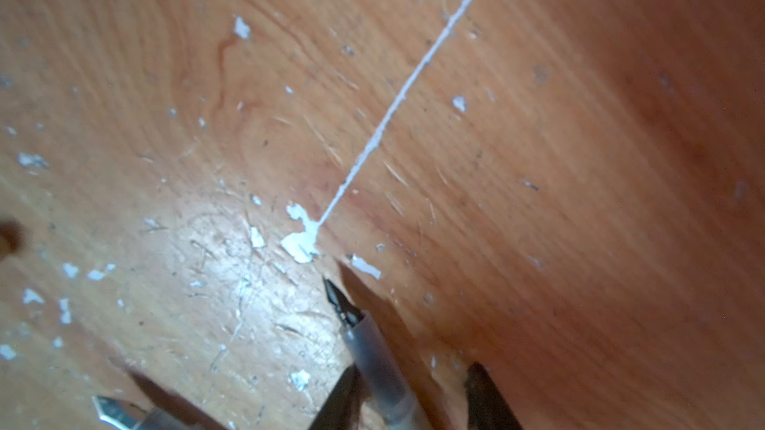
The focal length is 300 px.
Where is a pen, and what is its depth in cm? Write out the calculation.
Position in the image: (406, 419)
Endpoints: (371, 392), (402, 375)
Size in pixels = √((402 − 371)² + (392 − 375)²) = 35 px
Actual size ≈ 1.1 cm
Distance from the camera = focal length × actual size ÷ size in pixels = 300 × 1.1 ÷ 35 = 9.4 cm
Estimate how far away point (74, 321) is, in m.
0.10
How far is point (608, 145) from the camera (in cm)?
8.4
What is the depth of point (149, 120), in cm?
8.6
